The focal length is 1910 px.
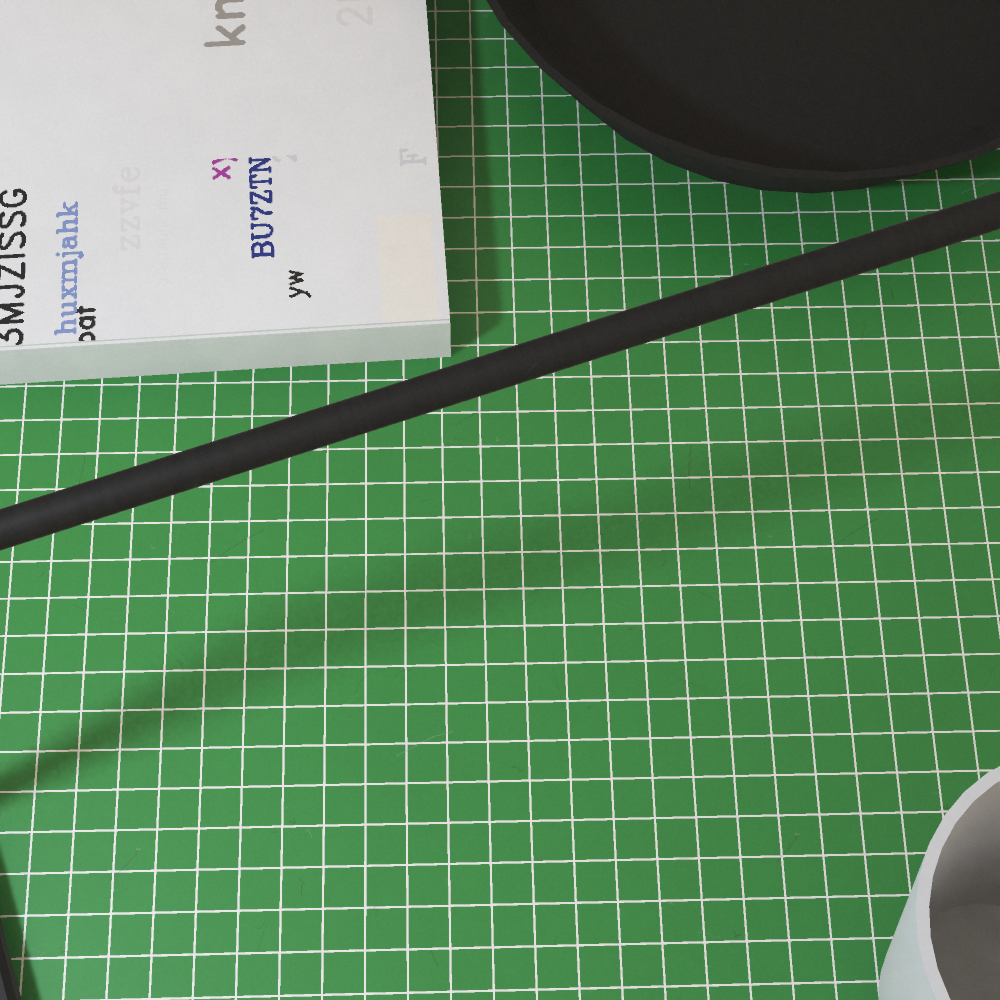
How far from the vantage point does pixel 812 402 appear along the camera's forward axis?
60.7 centimetres

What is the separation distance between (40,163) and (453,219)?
134 millimetres

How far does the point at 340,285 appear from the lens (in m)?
0.594

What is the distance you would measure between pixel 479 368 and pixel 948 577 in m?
0.230

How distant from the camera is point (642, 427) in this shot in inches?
23.71

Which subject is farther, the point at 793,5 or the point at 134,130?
the point at 793,5

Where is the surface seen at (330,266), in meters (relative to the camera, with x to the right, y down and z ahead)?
(-0.053, -0.073, 0.597)

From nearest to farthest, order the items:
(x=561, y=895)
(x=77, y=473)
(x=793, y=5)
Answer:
(x=561, y=895) < (x=77, y=473) < (x=793, y=5)

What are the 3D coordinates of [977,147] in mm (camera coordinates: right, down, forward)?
(148, -109, 593)

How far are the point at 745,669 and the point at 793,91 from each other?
206 mm

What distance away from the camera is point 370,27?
63.3 cm

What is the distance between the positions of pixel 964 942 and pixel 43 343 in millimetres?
324

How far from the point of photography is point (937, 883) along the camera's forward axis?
0.499m

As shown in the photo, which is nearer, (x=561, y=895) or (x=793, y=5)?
(x=561, y=895)

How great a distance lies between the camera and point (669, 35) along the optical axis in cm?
65.7

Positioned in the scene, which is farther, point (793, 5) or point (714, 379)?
point (793, 5)

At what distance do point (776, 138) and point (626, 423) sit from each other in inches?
4.61

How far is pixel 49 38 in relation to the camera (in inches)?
24.79

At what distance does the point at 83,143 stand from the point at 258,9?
7.5 cm

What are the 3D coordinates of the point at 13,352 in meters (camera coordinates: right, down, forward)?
(-0.149, -0.045, 0.586)

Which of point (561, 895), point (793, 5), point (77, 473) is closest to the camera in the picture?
point (561, 895)

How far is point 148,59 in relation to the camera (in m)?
0.627

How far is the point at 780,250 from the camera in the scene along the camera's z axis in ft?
2.062
